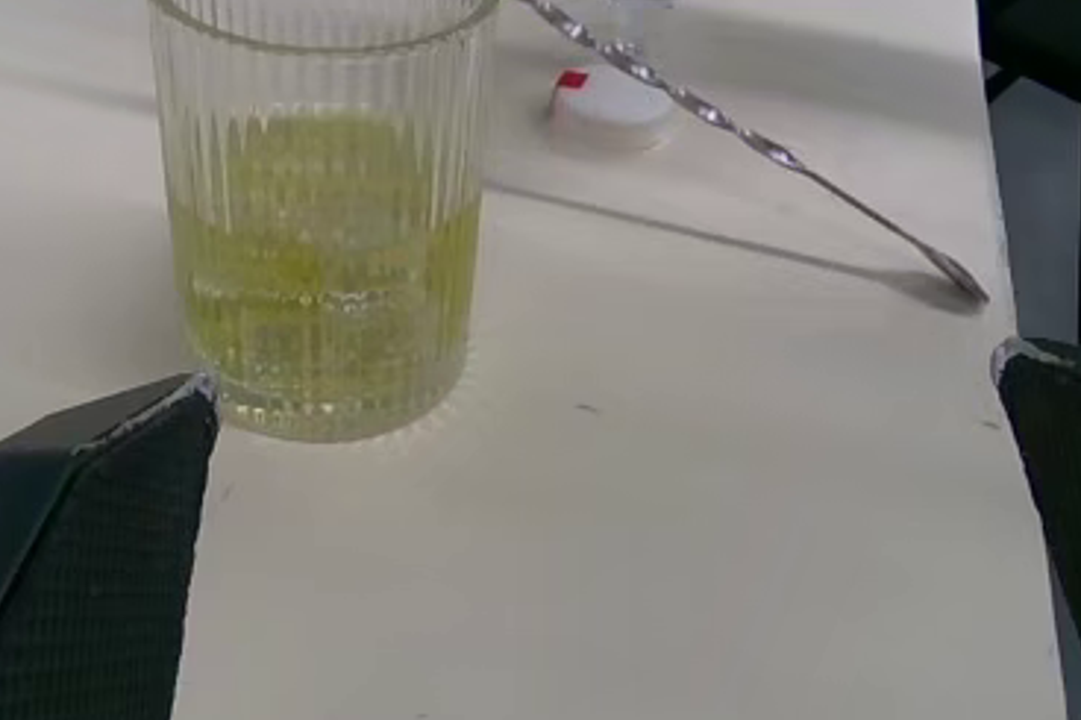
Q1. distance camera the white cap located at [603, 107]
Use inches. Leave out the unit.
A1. 14.8

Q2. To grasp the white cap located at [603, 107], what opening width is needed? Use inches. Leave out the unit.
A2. 1.5

